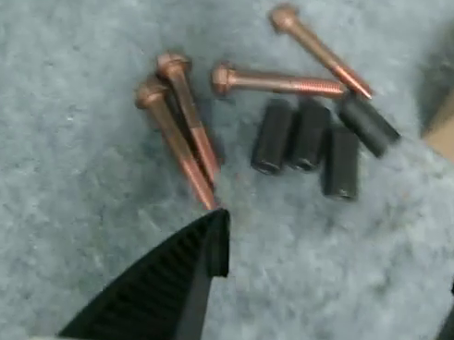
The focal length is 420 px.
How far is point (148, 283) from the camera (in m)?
0.093
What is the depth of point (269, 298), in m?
0.196
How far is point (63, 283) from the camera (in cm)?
18.7
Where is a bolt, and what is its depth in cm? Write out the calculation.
Position in the image: (286, 22)
Edges: (274, 8), (359, 93)
Size in pixels = sqrt((359 - 274)**2 + (93 - 8)**2) = 120 px
Physical size ~ 7.1 cm
Depth = focal length * physical size / size in pixels = 420 * 7.1 / 120 = 24.9 cm
